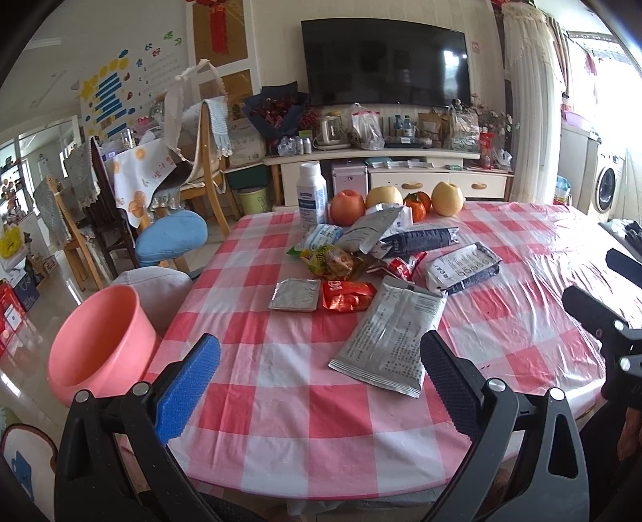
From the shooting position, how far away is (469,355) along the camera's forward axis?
0.226 metres

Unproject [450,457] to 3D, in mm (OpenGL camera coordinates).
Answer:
(108, -162, -139)

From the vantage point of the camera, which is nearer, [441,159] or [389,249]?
[389,249]

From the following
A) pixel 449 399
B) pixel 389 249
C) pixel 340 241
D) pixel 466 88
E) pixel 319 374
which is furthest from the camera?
pixel 466 88

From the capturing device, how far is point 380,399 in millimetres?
203

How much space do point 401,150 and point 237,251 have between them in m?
1.316

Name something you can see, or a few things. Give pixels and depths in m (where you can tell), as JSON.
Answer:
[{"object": "large silver pouch", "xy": [387, 339], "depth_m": 0.248}, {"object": "blue stool", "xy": [171, 239], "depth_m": 0.662}, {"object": "red wrapper", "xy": [345, 295], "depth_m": 0.304}, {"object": "pink bin", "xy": [100, 341]}, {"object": "white bottle", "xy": [311, 197], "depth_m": 0.460}, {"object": "red-checked table", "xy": [281, 402], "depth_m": 0.210}]

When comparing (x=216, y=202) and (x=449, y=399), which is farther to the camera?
(x=216, y=202)

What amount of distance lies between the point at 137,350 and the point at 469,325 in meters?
0.417

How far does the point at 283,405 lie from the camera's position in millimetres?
207

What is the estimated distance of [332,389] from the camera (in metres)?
0.218

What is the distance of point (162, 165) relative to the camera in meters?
1.111

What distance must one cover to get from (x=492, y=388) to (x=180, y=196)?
158.4 centimetres

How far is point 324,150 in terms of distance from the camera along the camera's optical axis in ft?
4.654

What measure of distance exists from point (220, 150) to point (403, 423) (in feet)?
4.899

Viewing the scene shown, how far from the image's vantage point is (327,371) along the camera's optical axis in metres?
0.237

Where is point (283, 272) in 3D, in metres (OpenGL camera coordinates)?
(-0.062, -0.012, -0.392)

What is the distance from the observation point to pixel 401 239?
32.4cm
